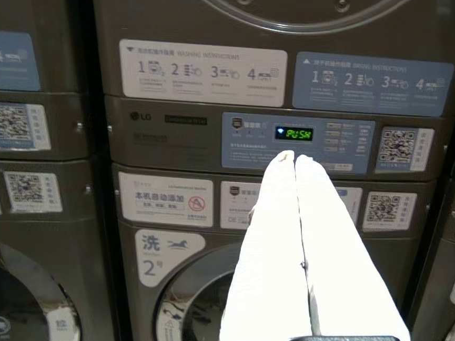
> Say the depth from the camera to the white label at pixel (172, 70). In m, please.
Approximately 0.595 m
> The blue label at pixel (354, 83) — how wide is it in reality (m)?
Approximately 0.093 m
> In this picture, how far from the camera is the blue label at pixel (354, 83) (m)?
Approximately 0.608 m
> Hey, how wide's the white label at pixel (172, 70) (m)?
Approximately 0.093 m
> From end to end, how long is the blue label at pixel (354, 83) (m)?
Approximately 0.282 m
